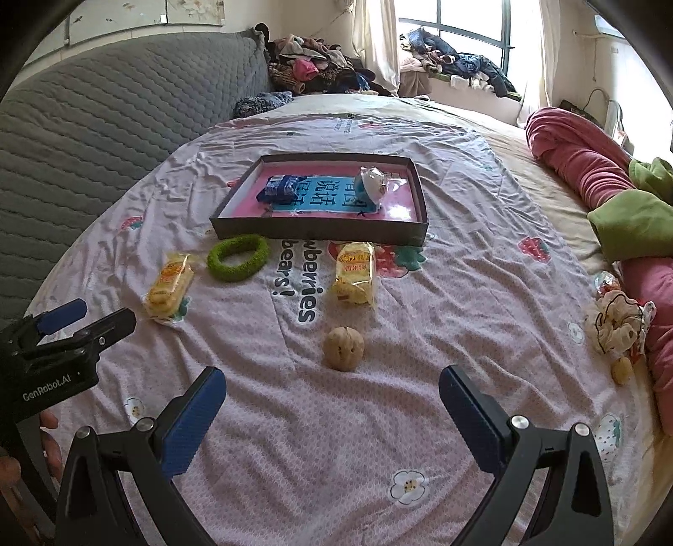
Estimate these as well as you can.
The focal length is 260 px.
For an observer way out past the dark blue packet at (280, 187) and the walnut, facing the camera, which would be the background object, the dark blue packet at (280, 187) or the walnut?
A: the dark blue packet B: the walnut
B
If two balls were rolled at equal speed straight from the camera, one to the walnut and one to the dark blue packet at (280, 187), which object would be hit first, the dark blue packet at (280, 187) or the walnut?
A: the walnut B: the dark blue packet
A
